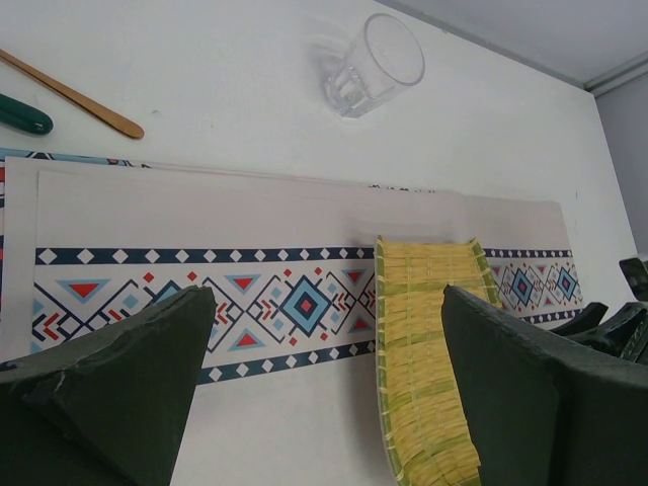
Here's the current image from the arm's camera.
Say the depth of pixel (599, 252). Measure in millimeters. Around 583mm
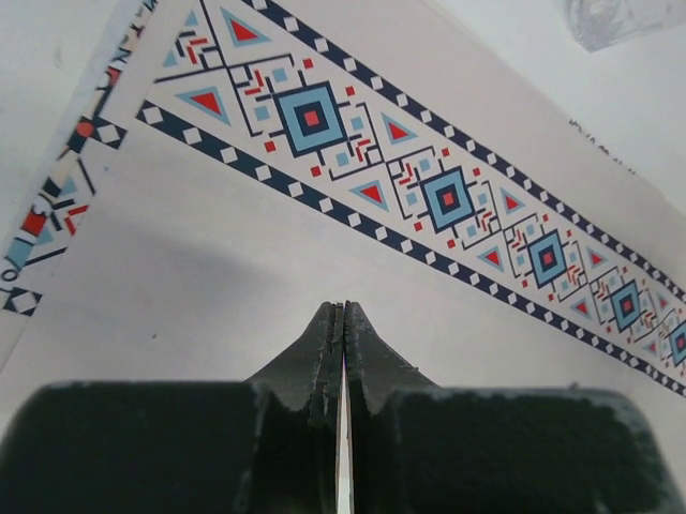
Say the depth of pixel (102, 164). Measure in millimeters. Around 180mm
